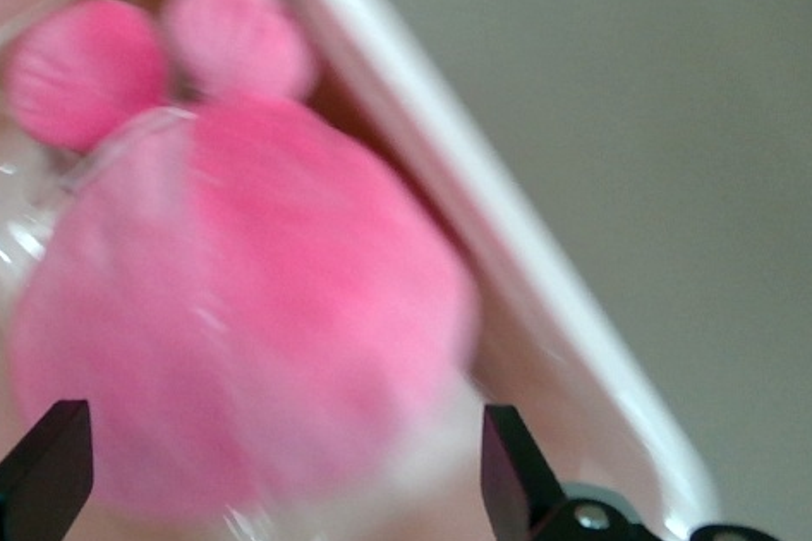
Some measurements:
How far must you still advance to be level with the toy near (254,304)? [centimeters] 3.2 centimeters
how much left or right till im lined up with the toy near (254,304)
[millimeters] left 13 millimeters
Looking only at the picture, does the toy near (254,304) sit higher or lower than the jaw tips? higher
